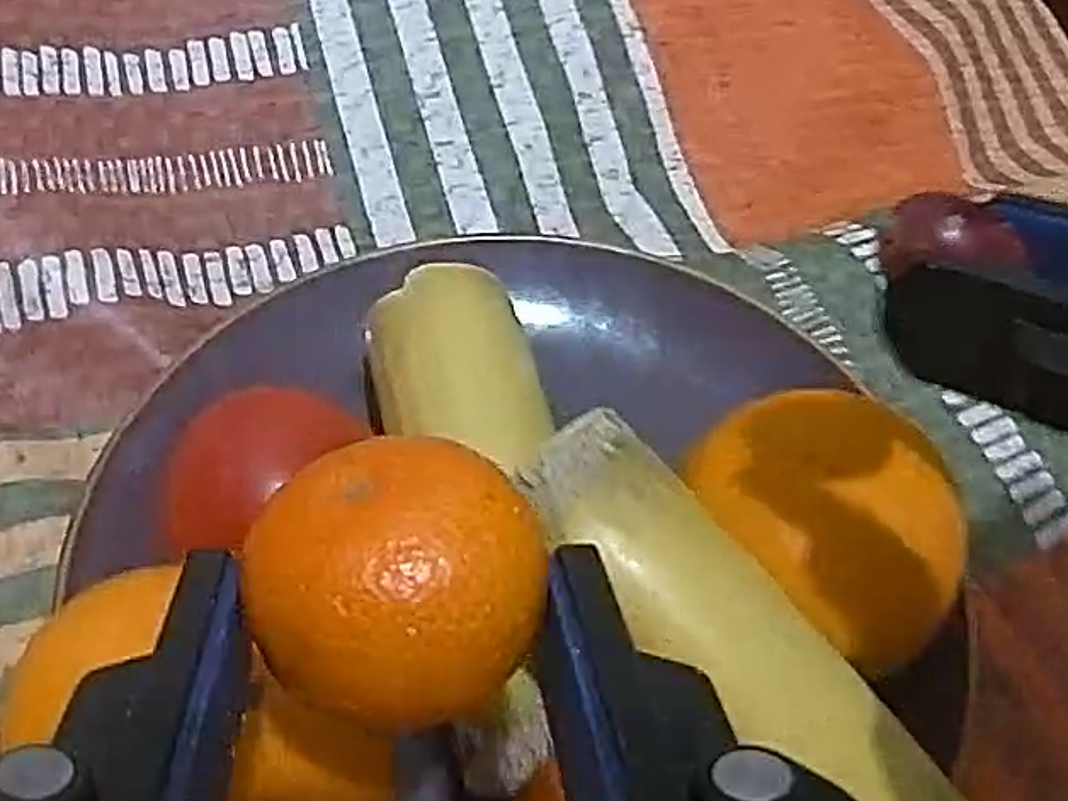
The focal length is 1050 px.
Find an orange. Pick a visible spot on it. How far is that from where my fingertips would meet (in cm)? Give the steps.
Where the fingertips would meet: at (400, 585), depth ≈ 13.1 cm
Orange: at (395, 580), depth ≈ 10.1 cm
Forward = object depth - fingertip depth = 10.1 - 13.1 = -3.0 cm
Right of the fingertips ≈ 0.0 cm
Down from the fingertips ≈ -0.8 cm
Distance = √(forward² + right² + down²) = √((-3.0)² + 0.0² + (-0.8)²) = 3.1 cm
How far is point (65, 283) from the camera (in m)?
0.26
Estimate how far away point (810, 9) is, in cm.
34.6
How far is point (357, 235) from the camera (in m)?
0.29
